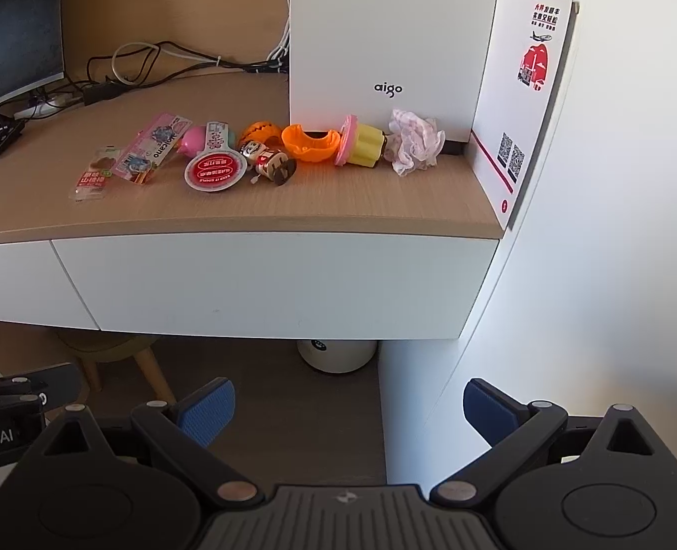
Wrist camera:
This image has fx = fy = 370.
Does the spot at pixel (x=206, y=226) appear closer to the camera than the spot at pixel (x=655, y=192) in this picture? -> nope
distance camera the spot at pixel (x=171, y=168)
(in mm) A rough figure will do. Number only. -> 381
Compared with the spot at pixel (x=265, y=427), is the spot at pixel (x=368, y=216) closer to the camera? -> yep
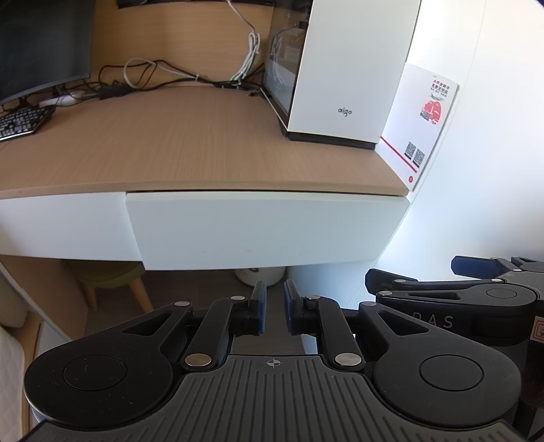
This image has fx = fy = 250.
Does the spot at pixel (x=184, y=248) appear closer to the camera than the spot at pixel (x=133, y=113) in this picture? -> yep
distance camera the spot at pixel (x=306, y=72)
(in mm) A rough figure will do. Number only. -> 383
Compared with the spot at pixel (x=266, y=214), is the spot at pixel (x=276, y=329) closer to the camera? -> nope
